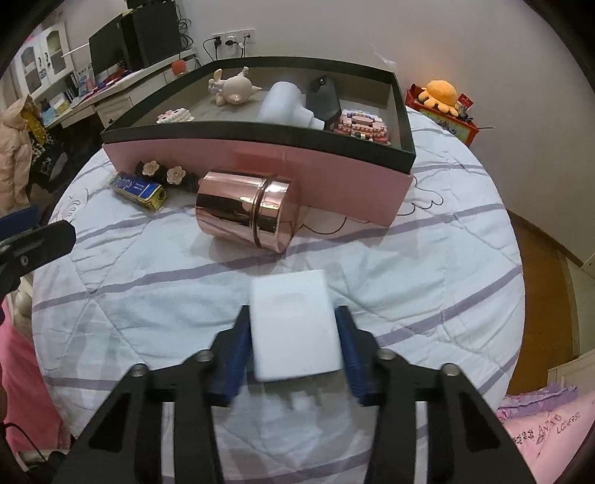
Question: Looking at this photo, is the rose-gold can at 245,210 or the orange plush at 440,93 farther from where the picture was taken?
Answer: The orange plush

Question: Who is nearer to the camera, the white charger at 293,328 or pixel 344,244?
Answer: The white charger at 293,328

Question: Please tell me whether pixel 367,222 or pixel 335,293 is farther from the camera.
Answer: Pixel 367,222

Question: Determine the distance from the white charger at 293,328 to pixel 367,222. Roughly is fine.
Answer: 9 cm

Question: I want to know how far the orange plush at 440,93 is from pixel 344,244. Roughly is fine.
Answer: 97 cm

